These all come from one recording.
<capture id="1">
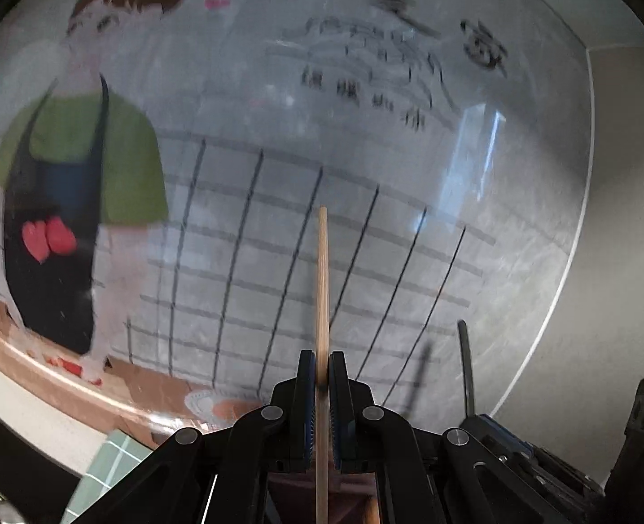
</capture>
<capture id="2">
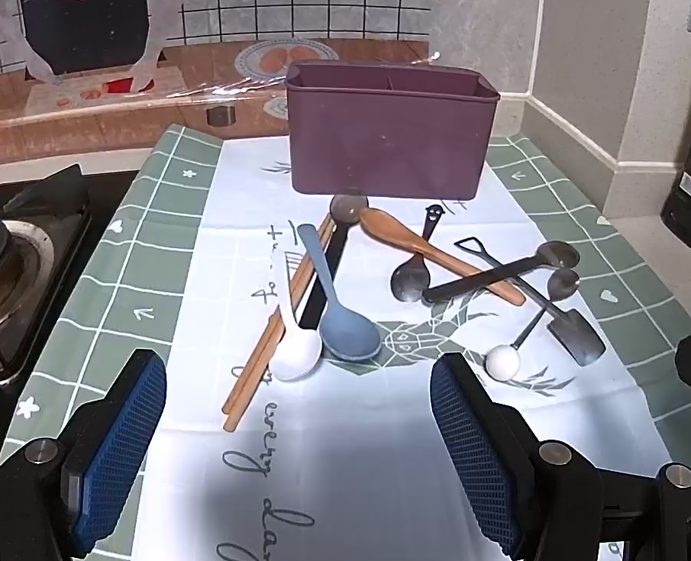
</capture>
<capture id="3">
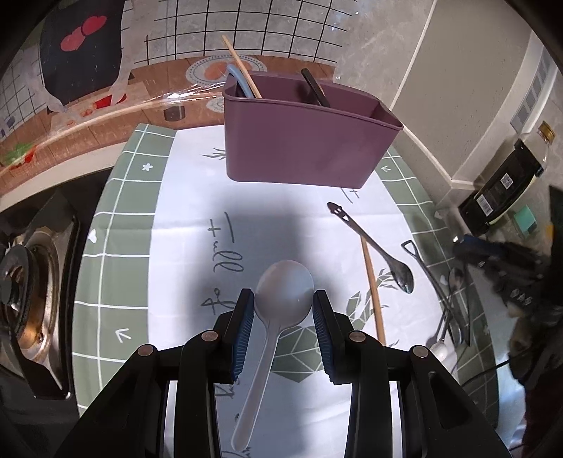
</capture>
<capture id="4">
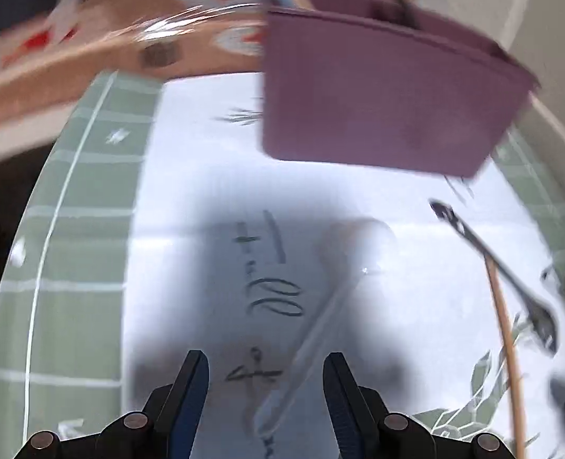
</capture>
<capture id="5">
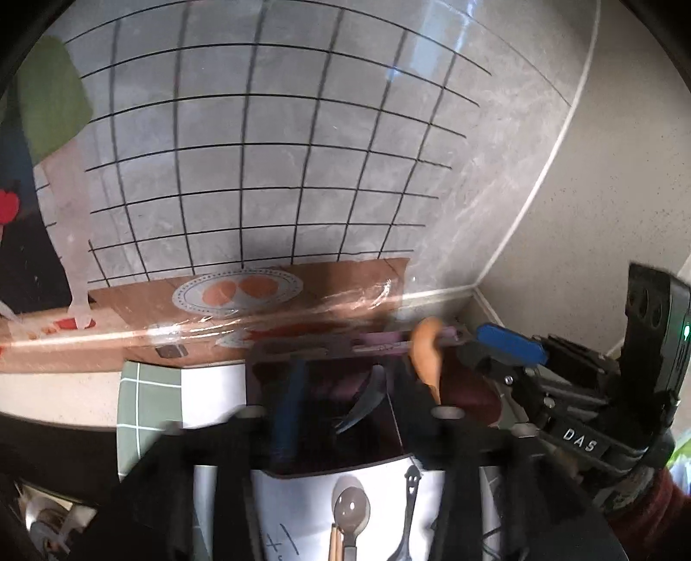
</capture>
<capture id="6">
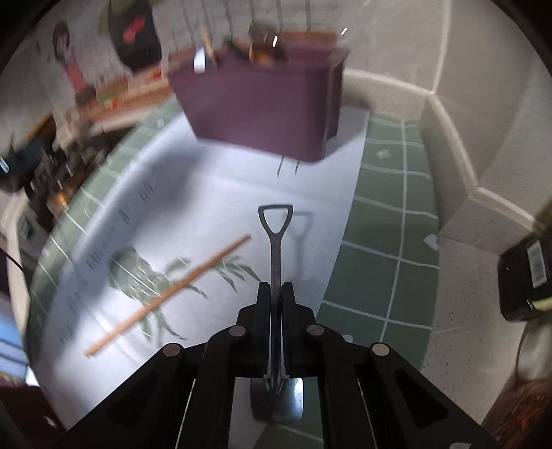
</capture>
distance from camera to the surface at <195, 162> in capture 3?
It's about 24.4 cm away.
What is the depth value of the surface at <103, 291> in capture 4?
Roughly 14.1 cm from the viewpoint.
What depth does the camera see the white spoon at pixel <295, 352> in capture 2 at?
It's roughly 28.4 cm from the lens.
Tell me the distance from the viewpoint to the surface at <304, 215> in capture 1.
Depth: 18.2 cm.
